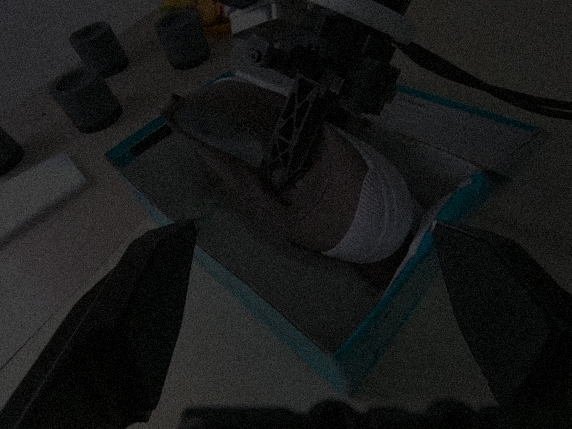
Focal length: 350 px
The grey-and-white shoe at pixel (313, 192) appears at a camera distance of 21.2cm.
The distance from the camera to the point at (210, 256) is 21.0cm.
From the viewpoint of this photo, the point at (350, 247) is 20.8cm away.
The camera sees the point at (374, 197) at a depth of 19.5cm.
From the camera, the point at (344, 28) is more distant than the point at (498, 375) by 9.9cm.
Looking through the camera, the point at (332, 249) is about 21.3cm away.
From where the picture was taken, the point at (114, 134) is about 43.0cm away.
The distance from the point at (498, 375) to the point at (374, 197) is 13.0cm.
